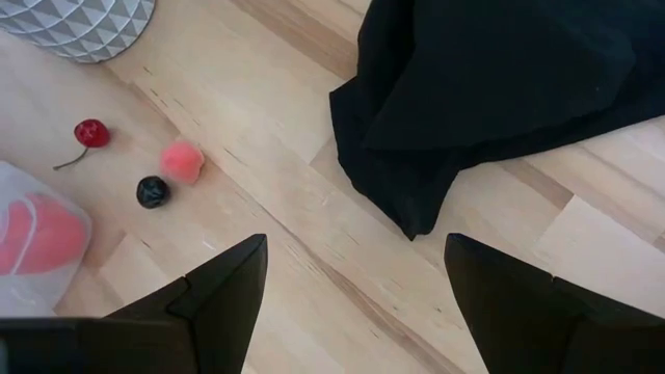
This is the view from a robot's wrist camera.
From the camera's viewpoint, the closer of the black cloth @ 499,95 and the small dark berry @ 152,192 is the black cloth.
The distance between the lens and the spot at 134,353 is 4.3 centimeters.
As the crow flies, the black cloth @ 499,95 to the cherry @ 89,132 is 30.3 centimeters.
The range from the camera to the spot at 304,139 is 25.7 centimeters.
